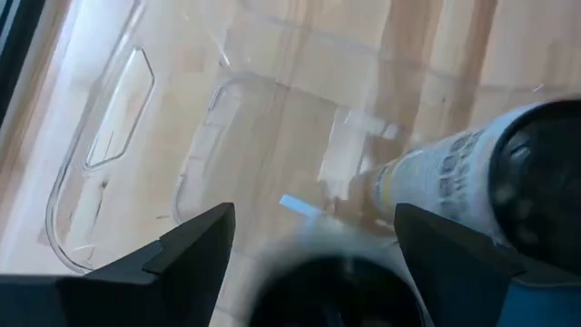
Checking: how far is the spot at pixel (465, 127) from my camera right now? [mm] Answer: I'd say 245 mm.
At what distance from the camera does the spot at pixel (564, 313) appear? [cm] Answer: 4.8 cm, roughly.
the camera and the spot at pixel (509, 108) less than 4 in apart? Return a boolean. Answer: false
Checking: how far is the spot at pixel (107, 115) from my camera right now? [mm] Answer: Somewhere near 269 mm.
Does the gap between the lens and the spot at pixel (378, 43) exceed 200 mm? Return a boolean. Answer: true
